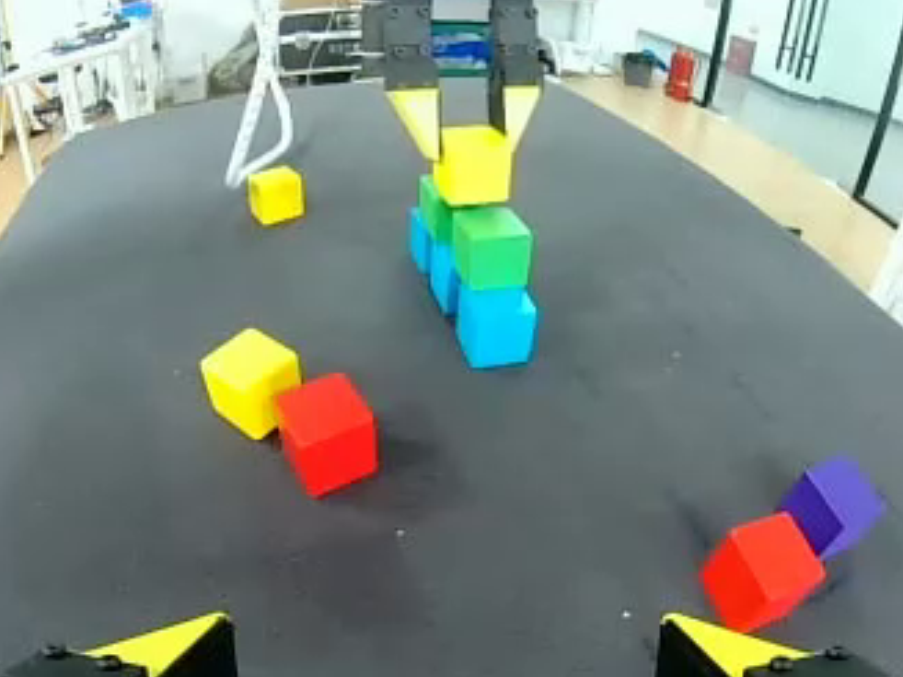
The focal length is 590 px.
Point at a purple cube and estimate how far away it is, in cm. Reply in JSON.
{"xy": [832, 501], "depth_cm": 19.4}
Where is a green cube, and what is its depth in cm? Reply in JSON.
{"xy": [490, 244], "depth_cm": 24.9}
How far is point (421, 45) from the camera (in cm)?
22.6
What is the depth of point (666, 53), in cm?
347.4
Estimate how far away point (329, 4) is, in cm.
234.8
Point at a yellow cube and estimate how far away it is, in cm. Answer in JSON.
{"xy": [249, 368], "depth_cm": 22.2}
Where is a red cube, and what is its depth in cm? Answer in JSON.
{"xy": [324, 418], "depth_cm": 20.6}
